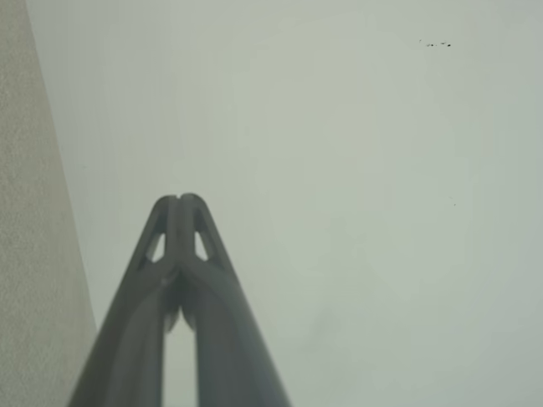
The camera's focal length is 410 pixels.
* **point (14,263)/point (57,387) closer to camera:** point (14,263)
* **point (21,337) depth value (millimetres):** 272
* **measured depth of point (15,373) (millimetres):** 265
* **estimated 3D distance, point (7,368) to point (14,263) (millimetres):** 70
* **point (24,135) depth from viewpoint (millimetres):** 271
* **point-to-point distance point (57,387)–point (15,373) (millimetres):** 89
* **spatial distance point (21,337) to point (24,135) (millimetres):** 147
